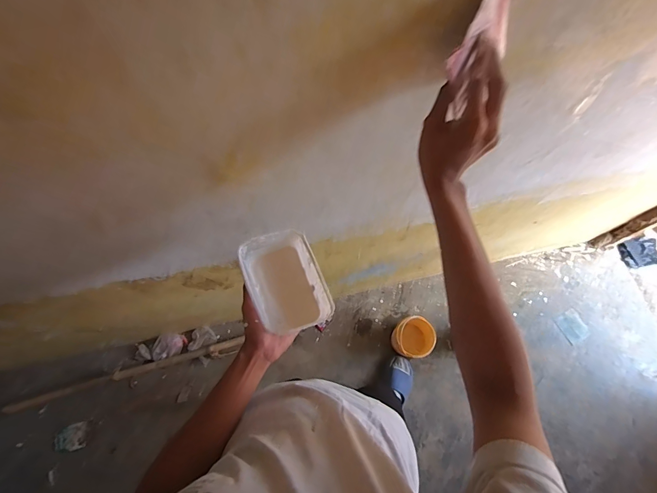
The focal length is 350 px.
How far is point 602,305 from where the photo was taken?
5.395 feet

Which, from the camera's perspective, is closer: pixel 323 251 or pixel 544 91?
pixel 544 91

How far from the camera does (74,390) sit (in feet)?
4.695

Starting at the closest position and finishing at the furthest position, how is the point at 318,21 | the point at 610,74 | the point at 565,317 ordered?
the point at 318,21, the point at 610,74, the point at 565,317

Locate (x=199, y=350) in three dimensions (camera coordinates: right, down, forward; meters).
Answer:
(-0.552, 0.448, 1.511)

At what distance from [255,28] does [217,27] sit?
0.120 ft

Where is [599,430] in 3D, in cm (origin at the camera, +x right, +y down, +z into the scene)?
(110.5, 74.9, 144.1)

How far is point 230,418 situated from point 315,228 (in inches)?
17.83

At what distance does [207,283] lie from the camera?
1023 mm

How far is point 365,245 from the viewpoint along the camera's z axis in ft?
3.483

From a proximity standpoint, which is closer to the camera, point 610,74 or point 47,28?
point 47,28

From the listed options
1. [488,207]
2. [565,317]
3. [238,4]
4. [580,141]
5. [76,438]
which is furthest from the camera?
[565,317]

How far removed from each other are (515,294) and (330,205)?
1.273m

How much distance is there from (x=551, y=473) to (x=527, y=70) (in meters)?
0.479

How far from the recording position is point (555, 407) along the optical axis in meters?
1.491

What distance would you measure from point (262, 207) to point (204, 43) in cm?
36.2

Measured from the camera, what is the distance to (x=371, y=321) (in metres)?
1.608

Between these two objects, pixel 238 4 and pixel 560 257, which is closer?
pixel 238 4

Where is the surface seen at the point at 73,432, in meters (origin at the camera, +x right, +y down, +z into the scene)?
(-1.011, 0.738, 1.393)

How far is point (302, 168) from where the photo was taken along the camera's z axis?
606 millimetres

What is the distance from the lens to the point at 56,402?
1.414m

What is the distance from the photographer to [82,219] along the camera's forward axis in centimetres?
61.5

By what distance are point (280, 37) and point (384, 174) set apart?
1.227ft
